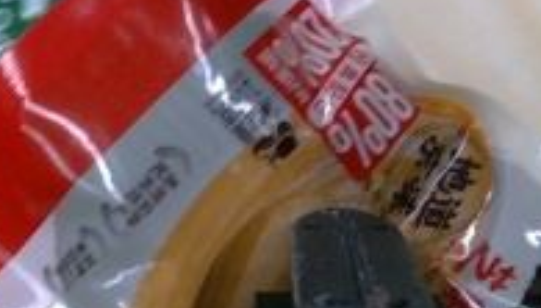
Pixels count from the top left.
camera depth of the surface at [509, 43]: 12.7 cm.
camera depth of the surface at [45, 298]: 11.0 cm.
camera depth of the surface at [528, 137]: 11.9 cm.
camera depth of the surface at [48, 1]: 12.2 cm.
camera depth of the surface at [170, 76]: 11.5 cm.
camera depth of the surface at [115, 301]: 9.8 cm.
